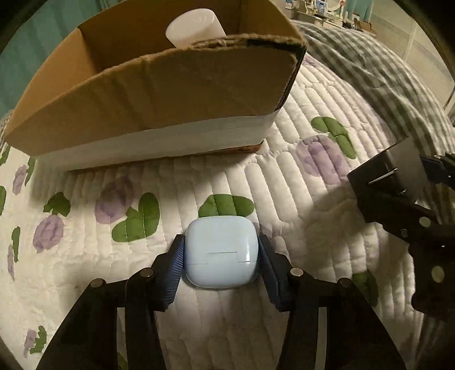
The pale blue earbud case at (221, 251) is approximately 4.4 centimeters in width.
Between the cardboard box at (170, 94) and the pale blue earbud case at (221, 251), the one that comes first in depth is the cardboard box.
